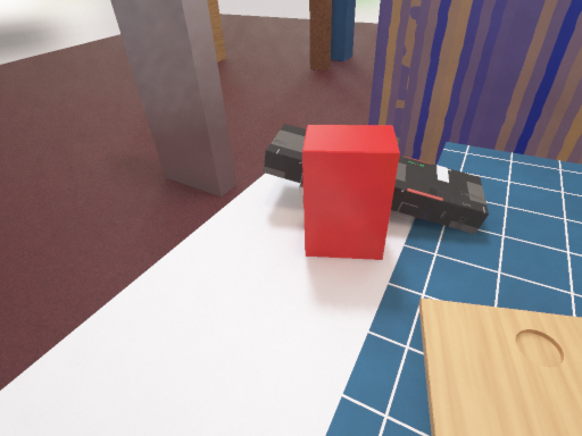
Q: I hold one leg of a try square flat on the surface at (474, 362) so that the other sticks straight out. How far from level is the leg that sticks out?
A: 90 degrees
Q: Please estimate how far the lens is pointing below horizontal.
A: 38 degrees
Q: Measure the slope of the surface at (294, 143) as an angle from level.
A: 12 degrees
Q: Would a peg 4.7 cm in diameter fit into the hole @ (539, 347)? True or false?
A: False
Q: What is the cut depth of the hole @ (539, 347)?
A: 0.4 cm
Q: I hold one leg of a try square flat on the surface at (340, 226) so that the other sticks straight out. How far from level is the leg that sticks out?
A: 0 degrees
